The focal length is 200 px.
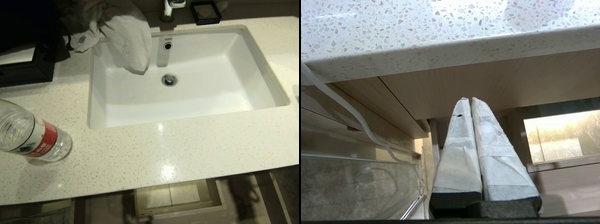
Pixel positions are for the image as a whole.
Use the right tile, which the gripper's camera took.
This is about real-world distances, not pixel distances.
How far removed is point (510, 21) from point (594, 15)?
0.088 meters

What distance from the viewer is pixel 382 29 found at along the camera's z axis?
196 millimetres

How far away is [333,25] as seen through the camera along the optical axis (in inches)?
7.83

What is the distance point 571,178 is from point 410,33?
75.2 cm

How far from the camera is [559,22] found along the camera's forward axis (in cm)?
20.3

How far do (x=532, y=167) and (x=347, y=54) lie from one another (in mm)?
591

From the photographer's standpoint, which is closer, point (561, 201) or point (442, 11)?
point (442, 11)

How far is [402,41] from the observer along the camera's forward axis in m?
0.190

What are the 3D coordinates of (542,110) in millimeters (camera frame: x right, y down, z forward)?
(348, -5, 758)

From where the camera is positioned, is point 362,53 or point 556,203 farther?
point 556,203

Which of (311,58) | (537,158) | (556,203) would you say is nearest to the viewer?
(311,58)

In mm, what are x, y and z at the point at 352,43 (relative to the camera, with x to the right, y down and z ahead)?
(-94, -65, 192)

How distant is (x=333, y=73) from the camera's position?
0.206m

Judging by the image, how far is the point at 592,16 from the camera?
205 mm

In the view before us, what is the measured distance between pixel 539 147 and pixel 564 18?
850 millimetres

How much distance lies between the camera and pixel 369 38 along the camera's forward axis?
0.193m

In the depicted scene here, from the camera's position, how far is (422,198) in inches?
32.41
